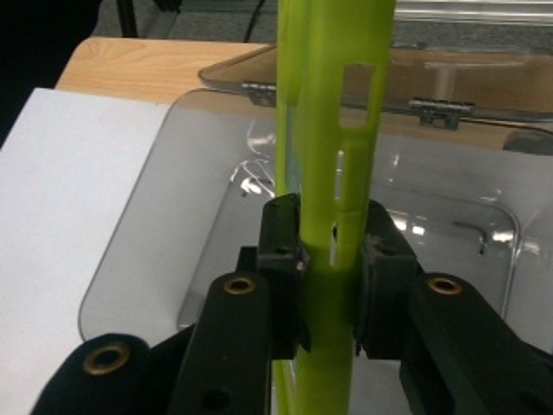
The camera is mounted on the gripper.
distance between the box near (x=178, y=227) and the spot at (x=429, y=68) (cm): 24.3
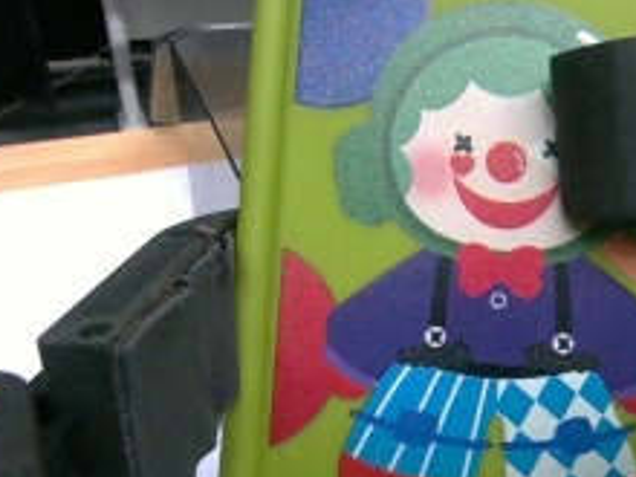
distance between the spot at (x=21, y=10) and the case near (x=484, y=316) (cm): 161.8
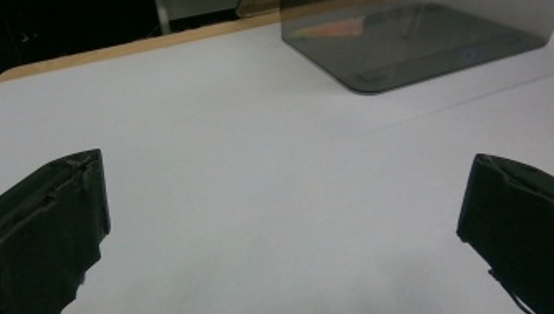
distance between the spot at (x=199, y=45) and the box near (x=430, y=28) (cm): 24.3
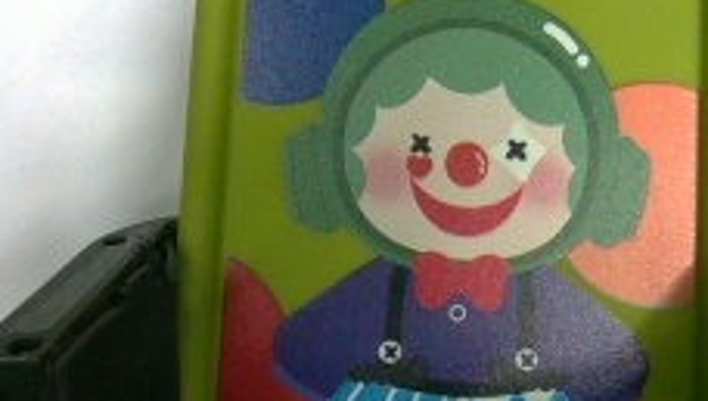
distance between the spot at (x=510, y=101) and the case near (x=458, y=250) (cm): 2.0
